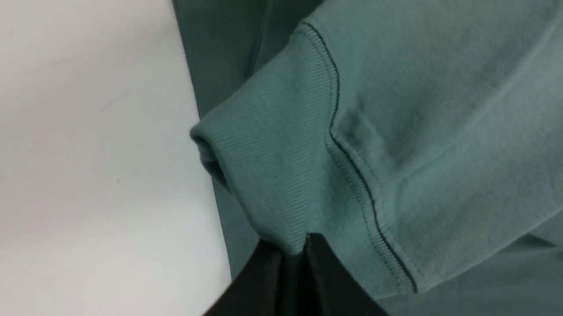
How much larger is the depth of the surface at 67,267 than that of the surface at 211,43 (cm)?
Answer: 4.3 cm
distance camera the surface at 197,218
Give it in cm.
Answer: 24.8 cm
What is the distance between the camera and the surface at 187,33 (cm)?
Answer: 21.3 cm
I'd like the distance from the camera to the surface at 84,80. Give it in cm.
Answer: 22.1 cm
depth from camera for the surface at 173,75
Give it in cm.
Answer: 22.1 cm
